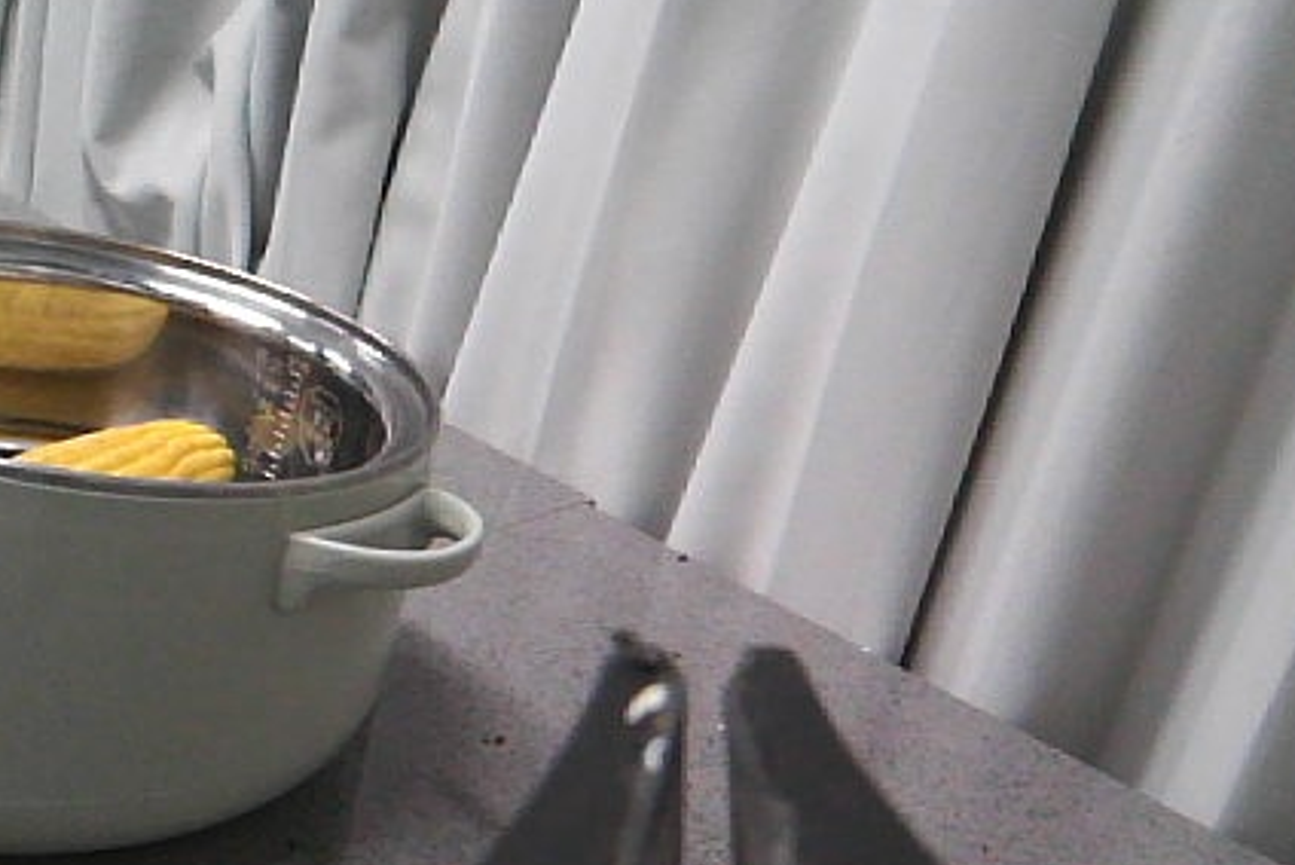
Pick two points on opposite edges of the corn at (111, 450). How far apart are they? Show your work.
Physical span ~ 8.1 cm
Edges: (25, 450), (233, 450)
Span in pixels = 233 - 25 = 208 px
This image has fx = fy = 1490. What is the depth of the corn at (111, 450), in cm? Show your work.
Distance from the camera = focal length * physical span / span in pixels = 1490 * 8.1 / 208 = 58.0 cm
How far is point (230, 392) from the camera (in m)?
0.612
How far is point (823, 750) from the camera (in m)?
0.094
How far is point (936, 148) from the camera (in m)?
0.748
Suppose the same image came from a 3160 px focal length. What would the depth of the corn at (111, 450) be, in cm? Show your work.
Distance from the camera = focal length * physical span / span in pixels = 3160 * 8.1 / 208 = 123.1 cm
